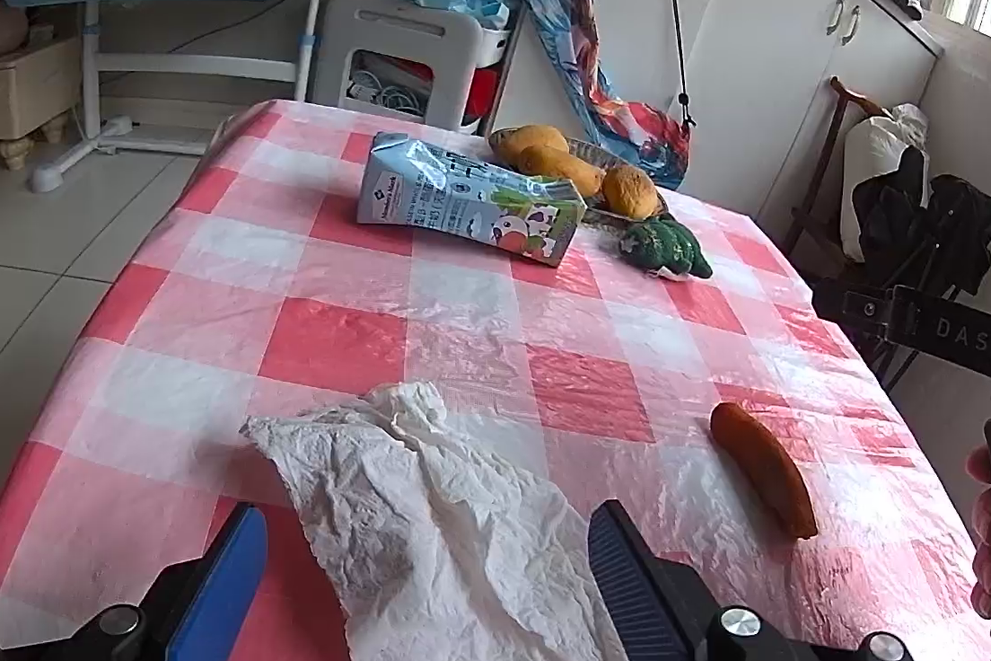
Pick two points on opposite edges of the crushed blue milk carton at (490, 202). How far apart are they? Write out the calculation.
Real span ≈ 12.3 cm
Endpoints: (363, 173), (579, 222)
Apparent span = √((579 - 363)² + (222 - 173)²) = 221 px
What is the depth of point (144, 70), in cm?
113.0
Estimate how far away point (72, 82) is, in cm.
112.7
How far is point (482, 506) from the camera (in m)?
0.162
